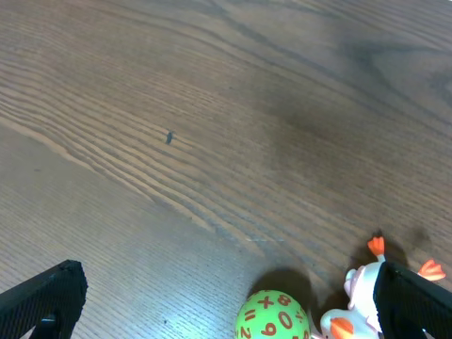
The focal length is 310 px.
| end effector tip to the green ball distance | 7 inches |
